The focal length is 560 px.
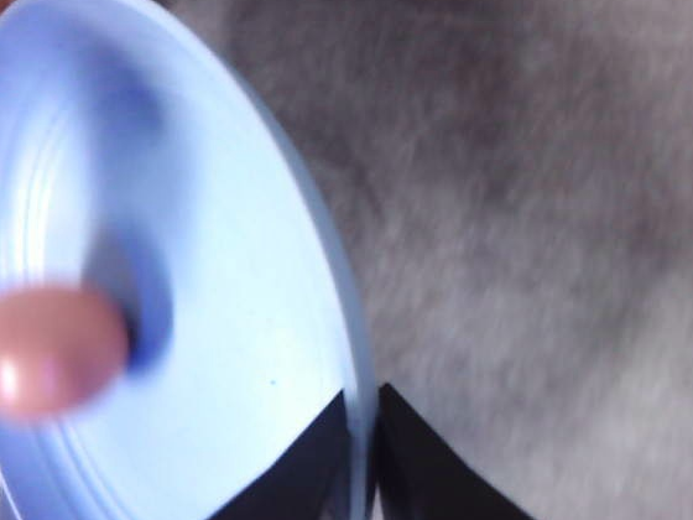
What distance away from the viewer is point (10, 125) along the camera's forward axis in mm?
184

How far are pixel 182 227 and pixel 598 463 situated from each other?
14.4cm

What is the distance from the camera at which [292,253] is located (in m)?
0.130

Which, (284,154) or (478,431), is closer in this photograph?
(284,154)

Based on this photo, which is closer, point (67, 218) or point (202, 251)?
point (202, 251)

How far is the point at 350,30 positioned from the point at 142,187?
99mm

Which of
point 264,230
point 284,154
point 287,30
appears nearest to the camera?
point 284,154

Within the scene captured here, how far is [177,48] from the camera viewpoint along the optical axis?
12.9cm

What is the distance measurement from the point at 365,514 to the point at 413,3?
0.167 meters

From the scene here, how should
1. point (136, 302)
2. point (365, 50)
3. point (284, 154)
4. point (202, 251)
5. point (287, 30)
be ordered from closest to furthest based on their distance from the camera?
point (284, 154) → point (202, 251) → point (136, 302) → point (365, 50) → point (287, 30)

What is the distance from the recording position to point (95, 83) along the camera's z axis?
16.2cm

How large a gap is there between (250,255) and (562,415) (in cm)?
11.1

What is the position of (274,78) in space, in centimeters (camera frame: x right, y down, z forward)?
(-3.0, -7.5, 23.5)

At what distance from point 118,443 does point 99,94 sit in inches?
4.50

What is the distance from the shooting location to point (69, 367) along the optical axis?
0.174m

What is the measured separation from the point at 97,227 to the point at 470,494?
153mm

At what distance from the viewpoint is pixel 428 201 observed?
19.7 centimetres

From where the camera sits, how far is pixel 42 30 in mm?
150

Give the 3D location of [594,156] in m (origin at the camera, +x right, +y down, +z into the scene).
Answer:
(0.074, -0.031, 0.165)

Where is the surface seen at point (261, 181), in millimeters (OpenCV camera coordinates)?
(-20, -18, 130)

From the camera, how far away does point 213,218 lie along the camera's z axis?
151 millimetres

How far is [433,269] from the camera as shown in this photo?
0.198m

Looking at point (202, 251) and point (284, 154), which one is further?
point (202, 251)
